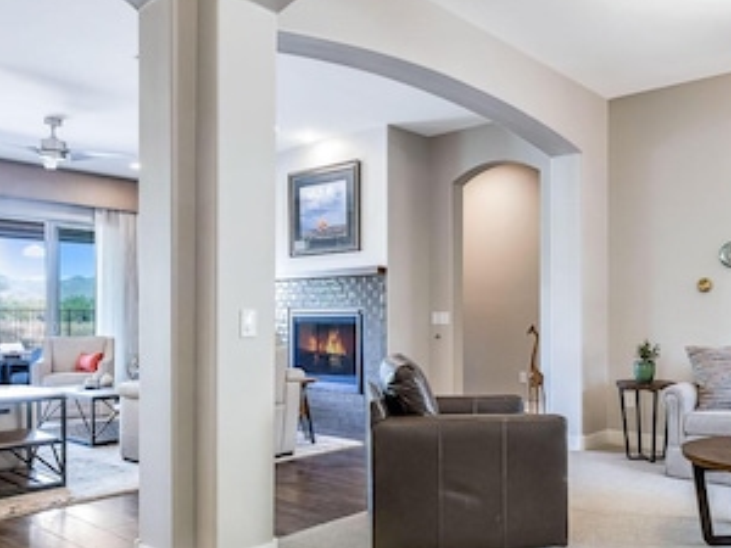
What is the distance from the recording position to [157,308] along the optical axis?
2.88 meters

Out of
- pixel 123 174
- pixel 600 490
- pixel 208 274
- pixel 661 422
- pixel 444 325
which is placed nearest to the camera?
pixel 208 274

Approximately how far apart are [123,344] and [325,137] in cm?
391

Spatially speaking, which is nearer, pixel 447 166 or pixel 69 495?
pixel 69 495

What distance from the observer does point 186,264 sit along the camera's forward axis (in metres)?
2.86

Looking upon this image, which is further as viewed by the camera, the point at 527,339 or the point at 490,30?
the point at 527,339

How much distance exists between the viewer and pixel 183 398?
9.22 ft

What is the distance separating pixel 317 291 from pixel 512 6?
12.8 feet

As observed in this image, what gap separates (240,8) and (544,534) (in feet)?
8.66

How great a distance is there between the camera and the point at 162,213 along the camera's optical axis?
287 centimetres

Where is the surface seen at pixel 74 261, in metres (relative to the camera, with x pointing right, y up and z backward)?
(-3.62, 0.11, -8.97)

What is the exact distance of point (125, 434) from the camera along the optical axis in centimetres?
526

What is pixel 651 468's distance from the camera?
175 inches

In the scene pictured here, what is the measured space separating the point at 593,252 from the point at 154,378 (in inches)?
151

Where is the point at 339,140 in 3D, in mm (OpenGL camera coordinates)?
(-209, 1358, -7027)

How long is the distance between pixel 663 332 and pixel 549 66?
2307mm

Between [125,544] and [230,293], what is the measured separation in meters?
1.45

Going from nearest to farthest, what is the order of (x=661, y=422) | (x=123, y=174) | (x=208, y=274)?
(x=208, y=274)
(x=661, y=422)
(x=123, y=174)

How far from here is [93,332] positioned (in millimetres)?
8884

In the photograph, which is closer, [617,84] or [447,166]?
[617,84]

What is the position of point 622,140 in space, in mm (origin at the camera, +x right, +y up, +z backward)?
(2255, 1152, -5581)

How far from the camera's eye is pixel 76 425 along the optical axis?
6665 mm

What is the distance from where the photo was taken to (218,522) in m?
2.72
